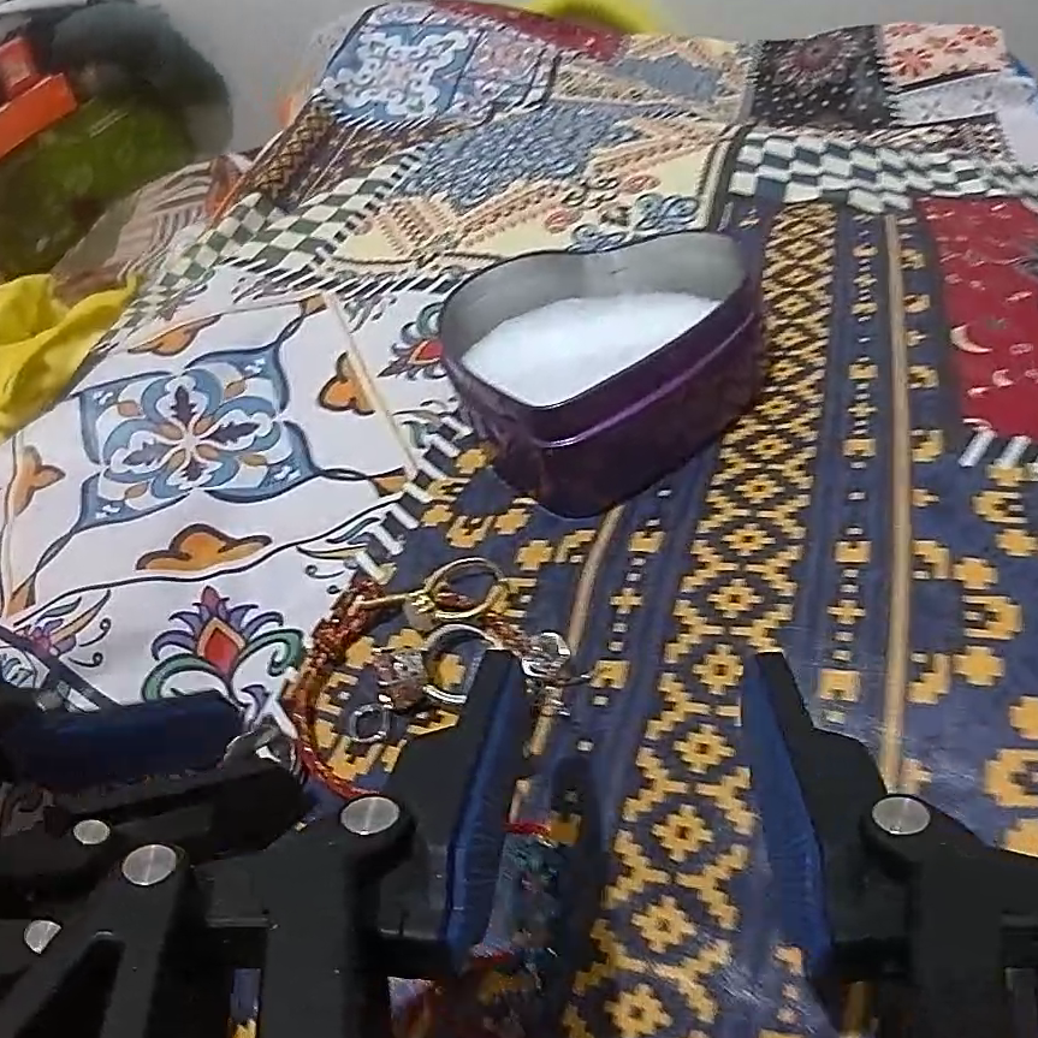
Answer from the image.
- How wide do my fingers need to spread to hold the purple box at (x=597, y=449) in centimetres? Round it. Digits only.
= 9
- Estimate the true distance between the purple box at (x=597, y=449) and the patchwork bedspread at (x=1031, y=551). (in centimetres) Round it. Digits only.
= 11
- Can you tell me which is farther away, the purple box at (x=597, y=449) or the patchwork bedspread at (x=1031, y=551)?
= purple box
